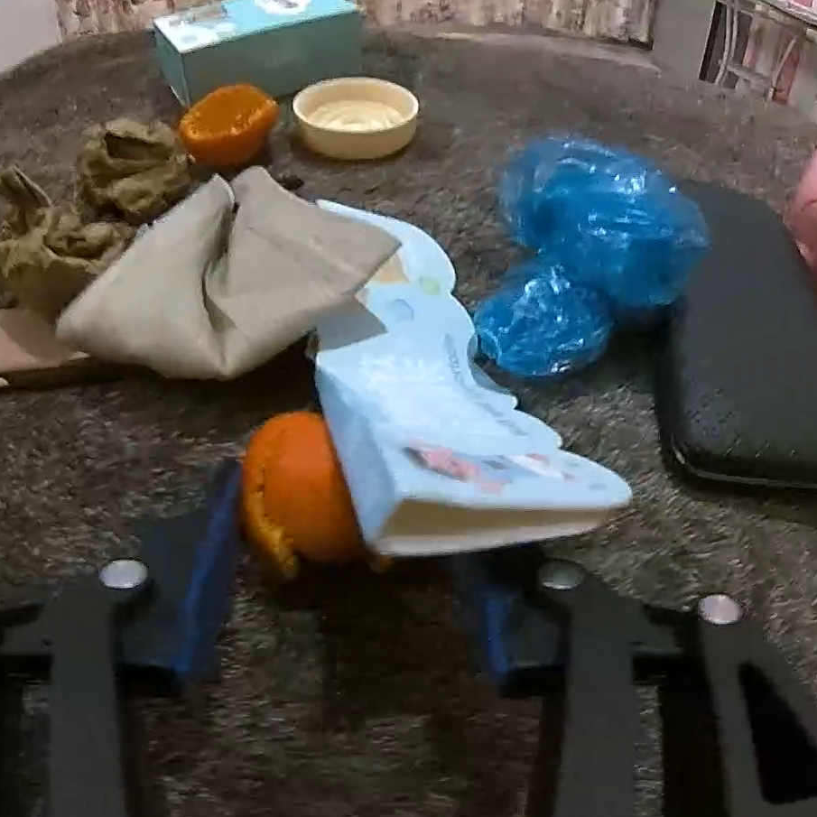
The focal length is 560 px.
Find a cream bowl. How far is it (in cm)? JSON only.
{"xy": [355, 115], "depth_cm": 26.3}
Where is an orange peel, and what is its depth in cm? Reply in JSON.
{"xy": [295, 498], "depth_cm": 10.0}
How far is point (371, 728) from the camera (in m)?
0.090
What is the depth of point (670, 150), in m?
0.256
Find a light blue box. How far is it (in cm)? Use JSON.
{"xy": [260, 40], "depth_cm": 27.2}
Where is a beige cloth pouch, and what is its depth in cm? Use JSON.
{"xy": [229, 283], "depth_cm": 14.7}
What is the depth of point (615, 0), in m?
2.150
